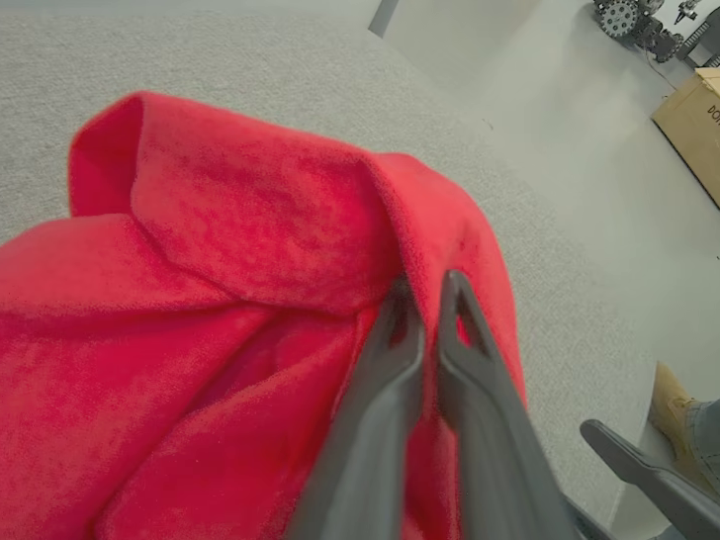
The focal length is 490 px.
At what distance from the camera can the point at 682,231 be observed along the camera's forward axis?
5.451 ft

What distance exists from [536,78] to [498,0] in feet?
2.229

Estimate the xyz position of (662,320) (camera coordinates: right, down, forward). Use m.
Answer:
(0.837, 0.143, 1.261)

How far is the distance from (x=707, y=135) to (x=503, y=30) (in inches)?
40.64

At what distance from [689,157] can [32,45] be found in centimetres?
247.5

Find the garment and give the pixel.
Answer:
(107,385)

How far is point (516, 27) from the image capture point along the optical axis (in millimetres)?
2220

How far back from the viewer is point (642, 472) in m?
0.184

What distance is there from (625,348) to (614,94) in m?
2.361

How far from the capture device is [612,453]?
19.1 centimetres

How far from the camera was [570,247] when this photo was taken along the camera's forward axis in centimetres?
43.9

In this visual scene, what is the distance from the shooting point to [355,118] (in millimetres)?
385

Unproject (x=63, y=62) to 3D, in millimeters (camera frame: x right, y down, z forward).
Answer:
(-170, -120, 290)

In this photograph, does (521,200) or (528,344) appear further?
(521,200)

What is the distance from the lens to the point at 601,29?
9.649ft

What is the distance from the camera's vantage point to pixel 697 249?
5.370 feet

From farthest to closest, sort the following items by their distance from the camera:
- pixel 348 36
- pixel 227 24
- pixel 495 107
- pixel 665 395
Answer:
pixel 495 107 > pixel 665 395 > pixel 348 36 > pixel 227 24

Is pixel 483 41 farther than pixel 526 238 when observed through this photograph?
Yes
